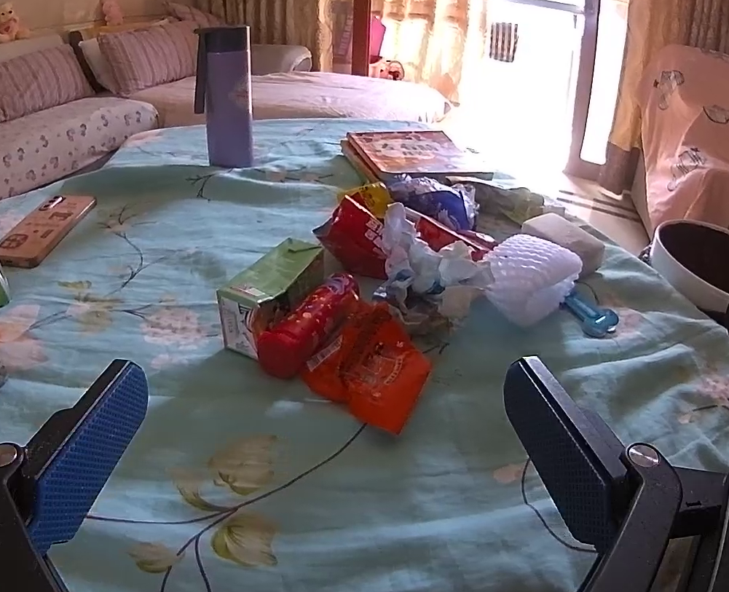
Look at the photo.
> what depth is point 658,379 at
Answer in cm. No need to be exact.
28 centimetres
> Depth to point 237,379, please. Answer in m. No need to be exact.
0.27 metres
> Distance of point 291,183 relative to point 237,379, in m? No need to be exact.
0.32 metres
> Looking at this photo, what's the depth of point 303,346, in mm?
267 millimetres
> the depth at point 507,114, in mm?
3248 millimetres
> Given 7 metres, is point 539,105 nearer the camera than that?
Yes
